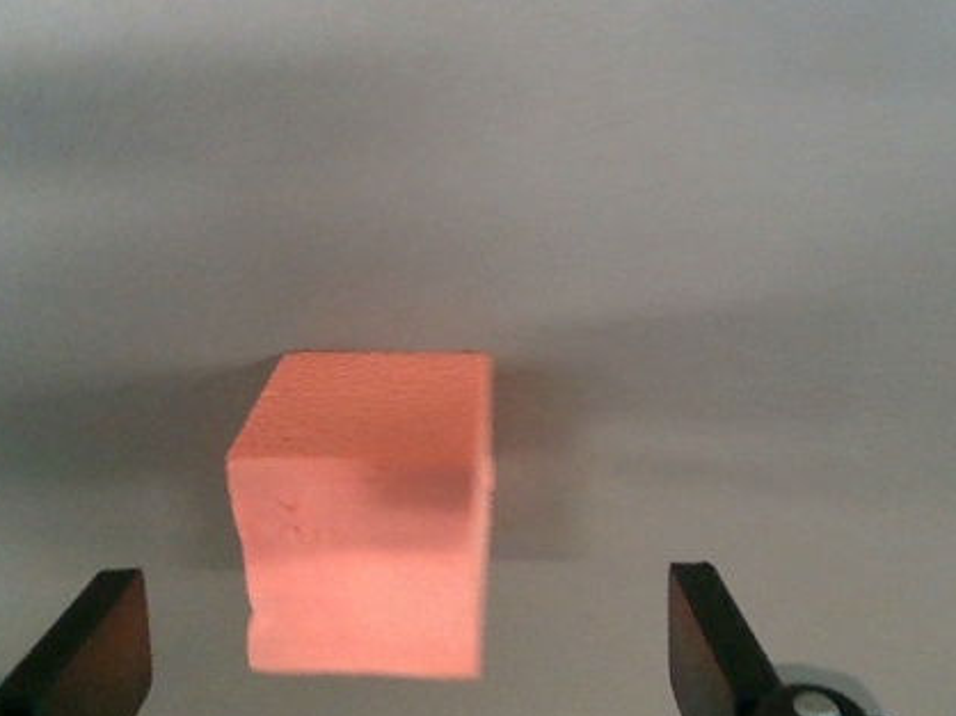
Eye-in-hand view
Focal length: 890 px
Is the orange block further left than the gripper is? Answer yes or no.

Yes

Robot, how far forward along the gripper's axis is the orange block from your fingertips, in cm?

Approx. 3.9 centimeters.

Gripper vs the orange block in the camera picture: move up or move down to point straight at it?

Up, in its own frame.

